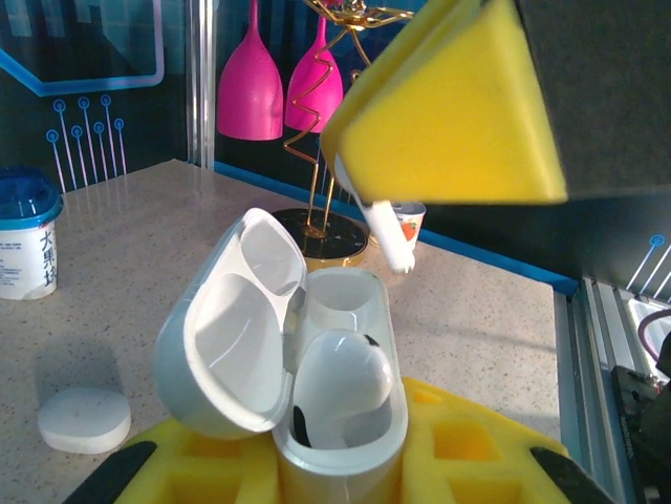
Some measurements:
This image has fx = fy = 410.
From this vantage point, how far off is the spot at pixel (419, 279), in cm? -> Looking through the camera, the spot at pixel (419, 279) is about 55.0 cm away.
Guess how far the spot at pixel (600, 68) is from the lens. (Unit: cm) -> The distance between the lens and the spot at pixel (600, 68) is 6.4 cm.
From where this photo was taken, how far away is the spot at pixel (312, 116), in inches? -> Measured from the camera, the spot at pixel (312, 116) is 21.6 in away.
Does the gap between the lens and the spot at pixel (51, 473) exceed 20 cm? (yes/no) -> Yes.
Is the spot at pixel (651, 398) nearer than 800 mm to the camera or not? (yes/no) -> Yes.
